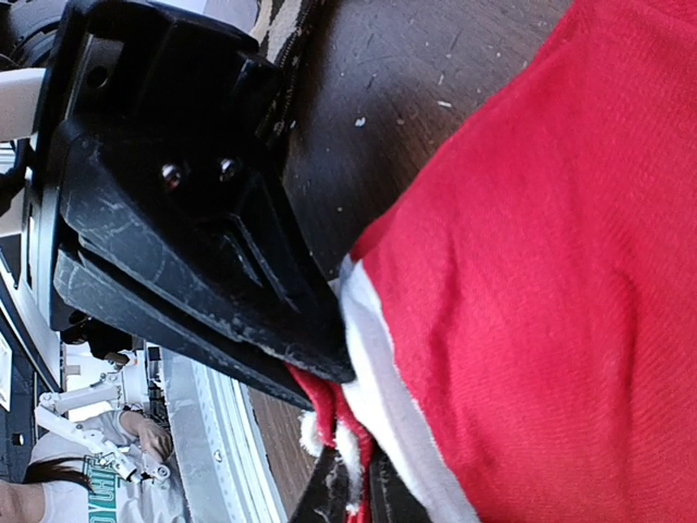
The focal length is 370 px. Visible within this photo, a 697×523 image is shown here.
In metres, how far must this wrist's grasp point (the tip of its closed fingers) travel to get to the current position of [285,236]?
0.065

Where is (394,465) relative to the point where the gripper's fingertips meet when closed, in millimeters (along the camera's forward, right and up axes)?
(-24, 7, 12)

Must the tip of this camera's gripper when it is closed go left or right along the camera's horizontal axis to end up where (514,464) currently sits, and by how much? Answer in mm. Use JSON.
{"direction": "right", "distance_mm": 26}

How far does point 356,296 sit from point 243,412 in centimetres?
15.9

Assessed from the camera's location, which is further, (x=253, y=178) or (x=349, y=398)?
(x=253, y=178)

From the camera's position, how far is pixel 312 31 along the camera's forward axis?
0.132 metres

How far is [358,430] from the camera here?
7.8cm

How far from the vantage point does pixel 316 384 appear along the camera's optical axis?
84 millimetres

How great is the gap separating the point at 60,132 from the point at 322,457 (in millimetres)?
97

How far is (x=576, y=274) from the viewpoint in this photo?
0.156 ft

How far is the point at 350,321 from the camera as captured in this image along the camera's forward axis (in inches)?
3.26

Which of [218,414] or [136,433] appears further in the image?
[136,433]

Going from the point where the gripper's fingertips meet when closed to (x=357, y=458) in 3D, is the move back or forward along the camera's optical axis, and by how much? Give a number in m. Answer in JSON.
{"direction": "back", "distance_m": 0.018}

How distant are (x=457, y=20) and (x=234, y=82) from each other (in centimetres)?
6.6

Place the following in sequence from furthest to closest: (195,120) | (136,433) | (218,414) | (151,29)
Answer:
(136,433), (218,414), (195,120), (151,29)

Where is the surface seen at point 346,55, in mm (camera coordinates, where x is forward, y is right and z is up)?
(114, -2, 70)

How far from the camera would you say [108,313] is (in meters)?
0.079

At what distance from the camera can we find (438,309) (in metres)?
0.066

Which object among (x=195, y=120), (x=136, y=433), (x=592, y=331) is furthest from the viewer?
(x=136, y=433)

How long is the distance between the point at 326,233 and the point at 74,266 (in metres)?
0.078

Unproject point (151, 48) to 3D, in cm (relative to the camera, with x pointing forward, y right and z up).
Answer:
(7.2, -5.0, 5.2)

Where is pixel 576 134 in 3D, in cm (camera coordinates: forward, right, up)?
(4.6, 3.3, 1.9)

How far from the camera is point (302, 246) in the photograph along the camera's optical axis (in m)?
0.104

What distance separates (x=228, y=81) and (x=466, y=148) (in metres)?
0.075

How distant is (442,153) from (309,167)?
0.071m

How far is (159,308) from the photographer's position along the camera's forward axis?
0.249 ft

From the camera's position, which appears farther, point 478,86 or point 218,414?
point 218,414
